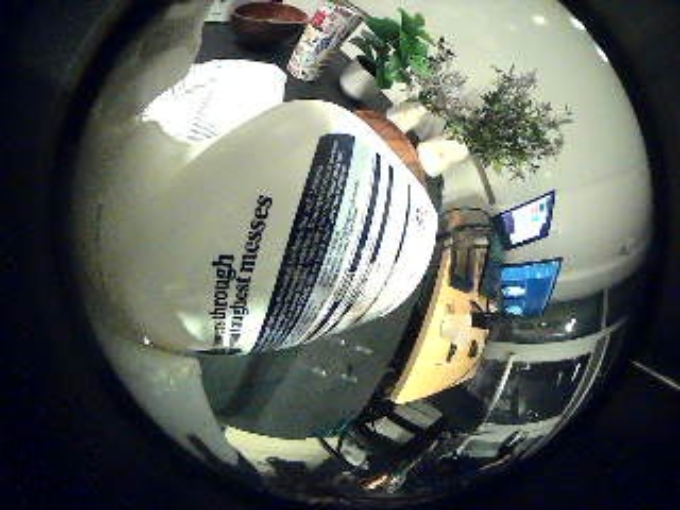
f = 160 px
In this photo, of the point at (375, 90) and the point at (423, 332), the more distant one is the point at (423, 332).
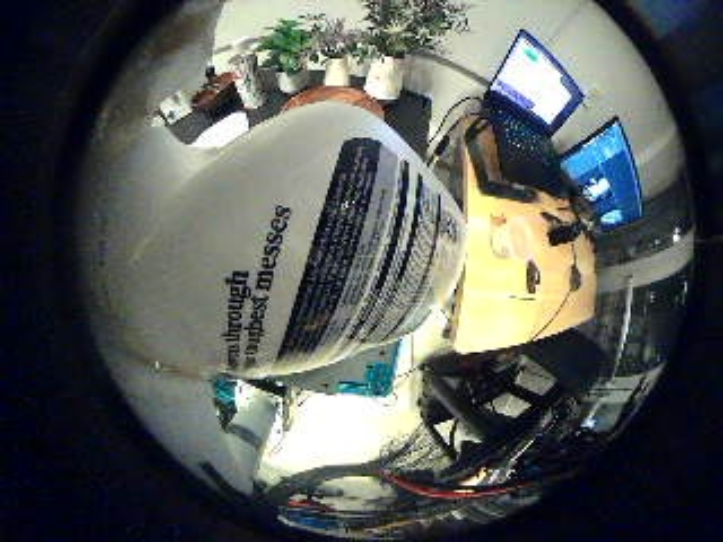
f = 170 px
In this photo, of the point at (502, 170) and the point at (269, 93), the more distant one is the point at (269, 93).
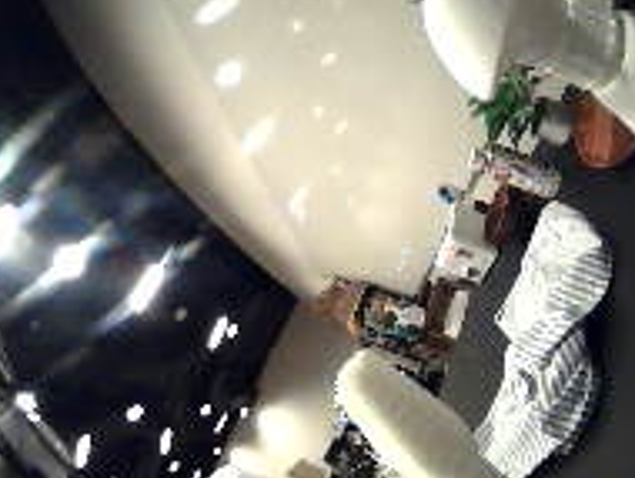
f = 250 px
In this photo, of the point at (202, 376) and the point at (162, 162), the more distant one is the point at (202, 376).
